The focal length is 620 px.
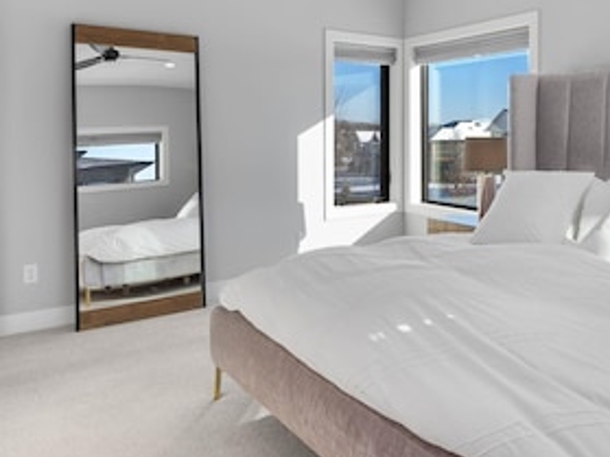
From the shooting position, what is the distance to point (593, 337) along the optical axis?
1725 millimetres

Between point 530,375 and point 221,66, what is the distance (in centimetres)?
373

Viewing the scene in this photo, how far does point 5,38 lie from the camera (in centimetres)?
410

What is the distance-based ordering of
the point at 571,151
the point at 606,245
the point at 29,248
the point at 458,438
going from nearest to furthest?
the point at 458,438, the point at 606,245, the point at 571,151, the point at 29,248

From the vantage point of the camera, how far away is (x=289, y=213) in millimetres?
5109

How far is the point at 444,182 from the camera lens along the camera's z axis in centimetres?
535

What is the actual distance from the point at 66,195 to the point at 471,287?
10.0 feet

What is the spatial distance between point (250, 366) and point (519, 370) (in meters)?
1.33

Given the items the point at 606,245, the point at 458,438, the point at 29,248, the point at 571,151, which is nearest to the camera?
the point at 458,438

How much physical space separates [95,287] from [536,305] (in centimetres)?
322

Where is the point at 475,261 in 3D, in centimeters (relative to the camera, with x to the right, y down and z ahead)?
(75, 14, 262)

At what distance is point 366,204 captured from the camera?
218 inches

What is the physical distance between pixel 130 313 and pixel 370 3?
3.10m

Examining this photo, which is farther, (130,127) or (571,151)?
(130,127)

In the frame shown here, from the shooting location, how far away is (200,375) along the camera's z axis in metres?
3.51

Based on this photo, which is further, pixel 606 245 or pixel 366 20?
pixel 366 20

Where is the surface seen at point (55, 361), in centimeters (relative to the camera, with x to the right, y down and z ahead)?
(-131, 71, 383)

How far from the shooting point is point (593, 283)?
88.1 inches

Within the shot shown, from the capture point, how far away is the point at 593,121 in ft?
11.3

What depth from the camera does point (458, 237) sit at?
3.52m

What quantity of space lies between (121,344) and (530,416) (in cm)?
312

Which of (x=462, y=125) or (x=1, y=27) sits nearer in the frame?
(x=1, y=27)

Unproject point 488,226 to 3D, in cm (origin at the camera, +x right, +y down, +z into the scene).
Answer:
(101, -1, 328)
